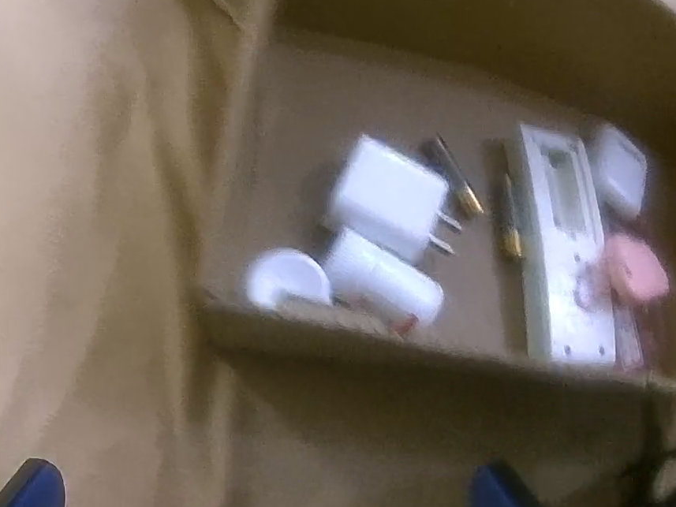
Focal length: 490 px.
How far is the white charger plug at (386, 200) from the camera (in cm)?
20.0
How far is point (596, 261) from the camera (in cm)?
19.8
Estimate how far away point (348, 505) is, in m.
0.19
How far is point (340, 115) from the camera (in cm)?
22.2
